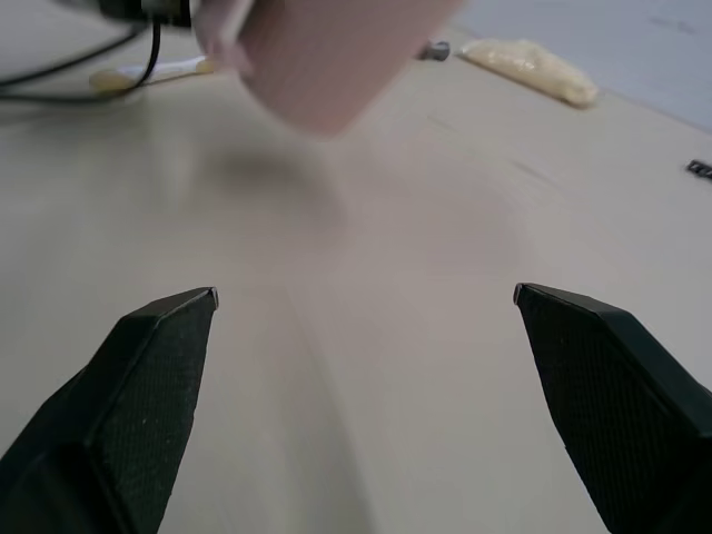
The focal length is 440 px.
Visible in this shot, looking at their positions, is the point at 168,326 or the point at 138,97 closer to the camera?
the point at 168,326

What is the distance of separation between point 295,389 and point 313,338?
28 mm

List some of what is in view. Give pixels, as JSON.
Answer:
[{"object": "toothbrush", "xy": [156, 77]}]

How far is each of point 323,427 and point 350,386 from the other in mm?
22

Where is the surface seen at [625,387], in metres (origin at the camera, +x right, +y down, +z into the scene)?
(0.041, 0.018, 0.064)

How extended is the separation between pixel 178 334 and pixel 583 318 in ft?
0.235

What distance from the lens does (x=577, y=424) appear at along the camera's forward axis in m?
0.075

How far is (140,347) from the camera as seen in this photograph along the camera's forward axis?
0.218 ft

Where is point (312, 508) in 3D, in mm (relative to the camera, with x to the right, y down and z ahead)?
(-12, 78, 140)

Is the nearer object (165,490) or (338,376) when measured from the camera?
(165,490)

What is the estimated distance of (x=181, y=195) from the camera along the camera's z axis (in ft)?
0.837

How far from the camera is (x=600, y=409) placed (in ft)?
0.228

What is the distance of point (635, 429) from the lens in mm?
62

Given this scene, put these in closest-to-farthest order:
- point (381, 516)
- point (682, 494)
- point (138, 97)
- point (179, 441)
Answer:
point (682, 494), point (179, 441), point (381, 516), point (138, 97)

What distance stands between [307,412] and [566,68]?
0.571m

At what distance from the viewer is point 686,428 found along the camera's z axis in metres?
0.055

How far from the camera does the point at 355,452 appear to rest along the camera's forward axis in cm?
15.8

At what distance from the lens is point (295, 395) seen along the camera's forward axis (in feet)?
0.559
